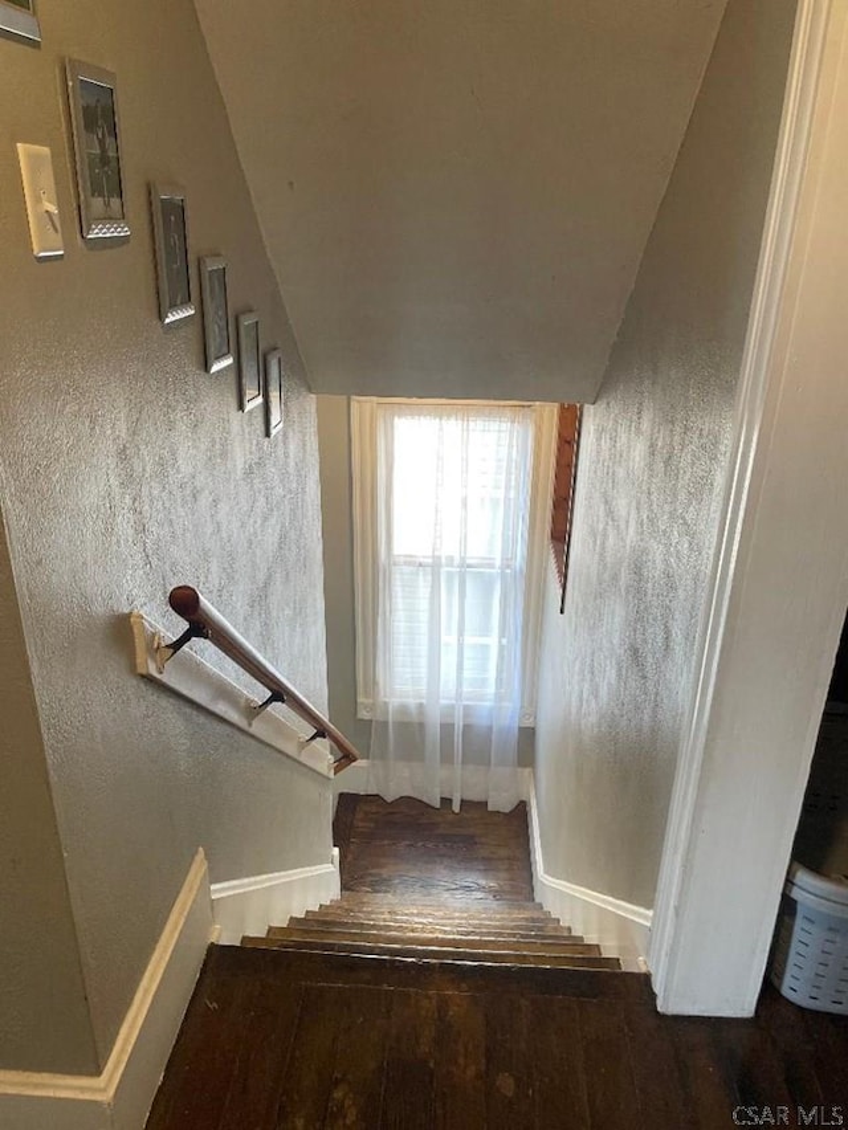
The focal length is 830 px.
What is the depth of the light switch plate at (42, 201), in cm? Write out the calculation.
Endpoints: (32, 144), (50, 258)
Physical size ≈ 13.5 cm
Size in the image = sqrt((50 - 32)^2 + (258 - 144)^2) = 115 px
Depth = focal length * physical size / size in the image = 830 * 13.5 / 115 = 97.4 cm
